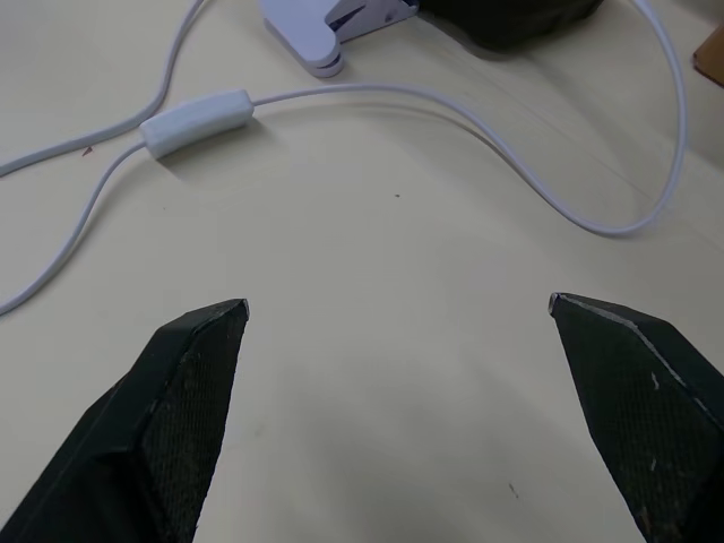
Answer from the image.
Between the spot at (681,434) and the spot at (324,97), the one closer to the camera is the spot at (681,434).
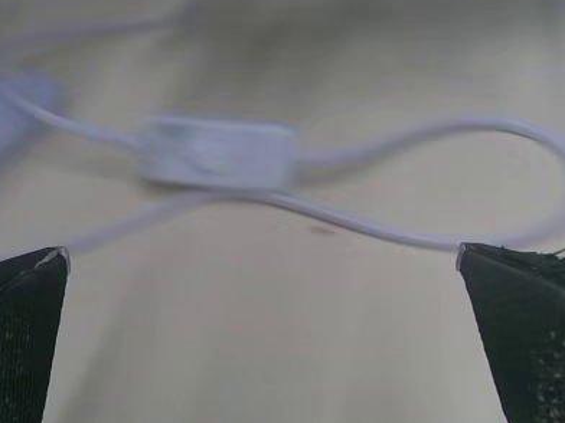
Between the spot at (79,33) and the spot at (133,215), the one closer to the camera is the spot at (133,215).
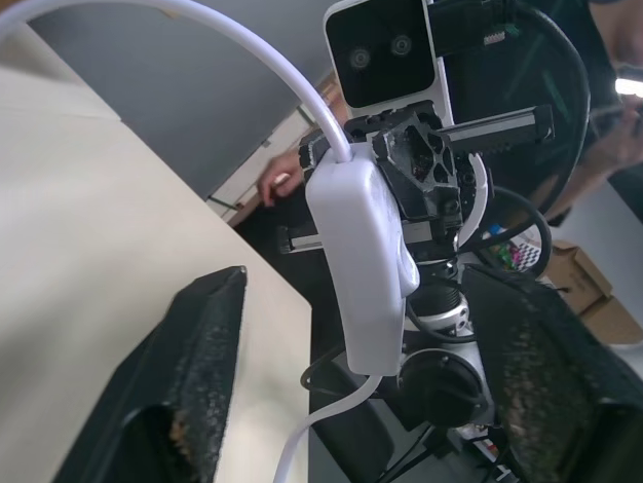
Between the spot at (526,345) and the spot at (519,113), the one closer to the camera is the spot at (526,345).
